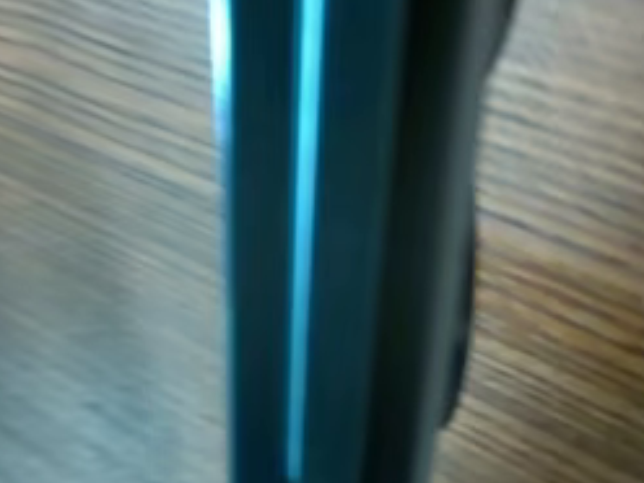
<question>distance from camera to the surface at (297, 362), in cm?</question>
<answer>4.9</answer>
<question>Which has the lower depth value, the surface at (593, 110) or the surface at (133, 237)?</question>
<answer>surface at (593, 110)</answer>
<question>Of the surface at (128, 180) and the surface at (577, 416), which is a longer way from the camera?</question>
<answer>surface at (128, 180)</answer>
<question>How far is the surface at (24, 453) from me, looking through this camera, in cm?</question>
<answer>20.1</answer>
